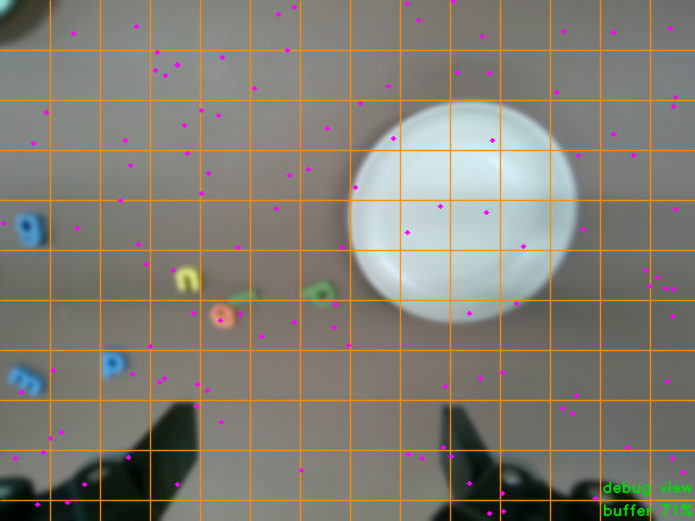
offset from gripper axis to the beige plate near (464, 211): right by 11.9cm; up by 7.9cm
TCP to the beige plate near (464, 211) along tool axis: 23.7cm
